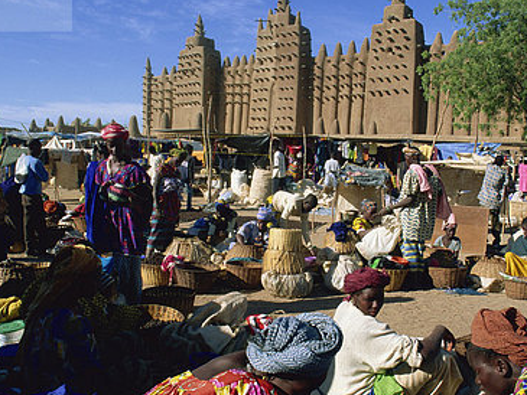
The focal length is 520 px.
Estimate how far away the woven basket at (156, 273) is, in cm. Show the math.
Endpoints: (141, 275), (168, 275)
Real size ≈ 30.8 cm
Size in the image = 168 - 141 = 27 px
Distance from the camera = focal length · real size / size in the image = 520 · 30.8 / 27 = 593.2 cm
